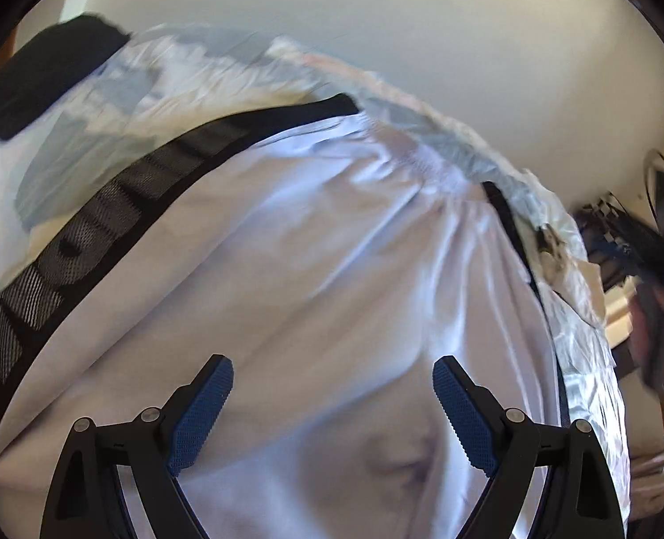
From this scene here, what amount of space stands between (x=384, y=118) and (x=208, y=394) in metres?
0.45

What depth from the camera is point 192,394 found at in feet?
0.24

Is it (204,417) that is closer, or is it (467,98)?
(204,417)

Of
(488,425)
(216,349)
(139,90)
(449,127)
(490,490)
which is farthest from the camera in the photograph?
(449,127)

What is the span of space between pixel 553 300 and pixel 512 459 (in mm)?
482

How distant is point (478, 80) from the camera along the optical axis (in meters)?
0.66

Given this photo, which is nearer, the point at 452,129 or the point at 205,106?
the point at 205,106

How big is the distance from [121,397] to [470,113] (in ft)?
3.62

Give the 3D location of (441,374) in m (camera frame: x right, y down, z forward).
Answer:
(0.045, 0.043, 0.098)

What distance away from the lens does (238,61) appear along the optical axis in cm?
28.3

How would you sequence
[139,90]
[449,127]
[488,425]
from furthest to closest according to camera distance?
[449,127]
[139,90]
[488,425]

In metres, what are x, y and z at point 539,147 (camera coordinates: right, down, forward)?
(0.925, -0.566, 0.853)

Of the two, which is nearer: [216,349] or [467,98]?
[216,349]

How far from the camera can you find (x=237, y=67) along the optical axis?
0.928 ft

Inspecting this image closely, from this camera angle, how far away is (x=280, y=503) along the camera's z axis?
0.312 feet

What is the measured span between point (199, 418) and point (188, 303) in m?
0.09

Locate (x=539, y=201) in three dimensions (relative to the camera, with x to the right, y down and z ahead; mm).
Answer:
(512, -176, 508)

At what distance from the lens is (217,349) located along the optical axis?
0.434 feet

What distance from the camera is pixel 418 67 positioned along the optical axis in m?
0.64

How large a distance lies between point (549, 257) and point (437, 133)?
0.31 metres

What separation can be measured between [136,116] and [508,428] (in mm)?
370

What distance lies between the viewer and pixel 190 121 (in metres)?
0.23

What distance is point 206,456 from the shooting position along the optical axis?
0.10 metres
